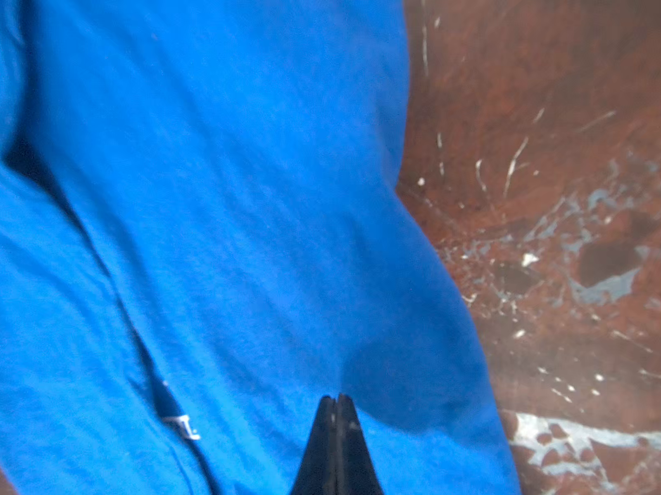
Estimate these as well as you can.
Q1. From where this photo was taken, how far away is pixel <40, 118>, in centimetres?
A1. approx. 9.5 centimetres

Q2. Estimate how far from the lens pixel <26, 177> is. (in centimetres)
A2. approx. 9.9 centimetres

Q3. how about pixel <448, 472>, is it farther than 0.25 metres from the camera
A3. no

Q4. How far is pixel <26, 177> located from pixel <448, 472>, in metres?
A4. approx. 0.185 metres

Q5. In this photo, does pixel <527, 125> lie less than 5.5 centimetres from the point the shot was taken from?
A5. no

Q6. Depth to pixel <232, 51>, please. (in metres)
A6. approx. 0.083 metres

